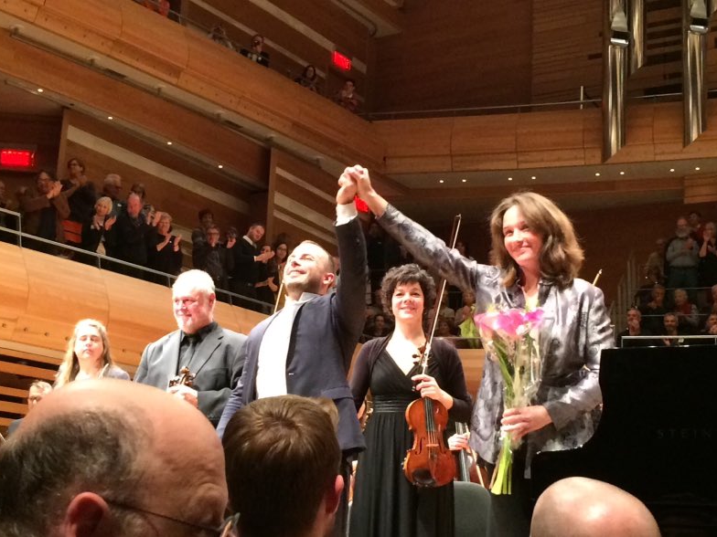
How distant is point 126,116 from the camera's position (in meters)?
12.3

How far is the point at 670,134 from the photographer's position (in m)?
14.0

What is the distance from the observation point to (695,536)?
90.3 inches

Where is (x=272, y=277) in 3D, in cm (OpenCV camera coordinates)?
(-106, 11, 1229)

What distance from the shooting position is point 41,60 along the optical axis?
37.0 ft

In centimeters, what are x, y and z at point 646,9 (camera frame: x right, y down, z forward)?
(436, -394, 1498)

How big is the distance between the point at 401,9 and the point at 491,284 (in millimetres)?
15496

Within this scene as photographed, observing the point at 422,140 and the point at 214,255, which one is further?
the point at 422,140

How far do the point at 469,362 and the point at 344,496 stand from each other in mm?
9942

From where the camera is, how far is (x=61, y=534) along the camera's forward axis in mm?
1016

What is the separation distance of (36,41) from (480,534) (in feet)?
28.3

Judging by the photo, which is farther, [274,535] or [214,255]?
[214,255]

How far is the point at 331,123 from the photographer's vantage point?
14440mm

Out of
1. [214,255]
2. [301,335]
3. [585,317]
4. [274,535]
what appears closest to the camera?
[274,535]

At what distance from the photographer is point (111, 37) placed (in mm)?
11216

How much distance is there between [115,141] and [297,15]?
4.36 meters

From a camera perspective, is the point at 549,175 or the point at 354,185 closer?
the point at 354,185

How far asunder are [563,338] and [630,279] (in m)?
12.9

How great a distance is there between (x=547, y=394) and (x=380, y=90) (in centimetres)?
1524

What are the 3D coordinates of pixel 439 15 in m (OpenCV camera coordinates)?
(1.41, -4.42, 17.38)

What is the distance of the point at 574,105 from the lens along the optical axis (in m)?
15.4

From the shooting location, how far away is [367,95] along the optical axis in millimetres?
17398

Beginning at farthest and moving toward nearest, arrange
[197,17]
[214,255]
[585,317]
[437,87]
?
[437,87]
[197,17]
[214,255]
[585,317]
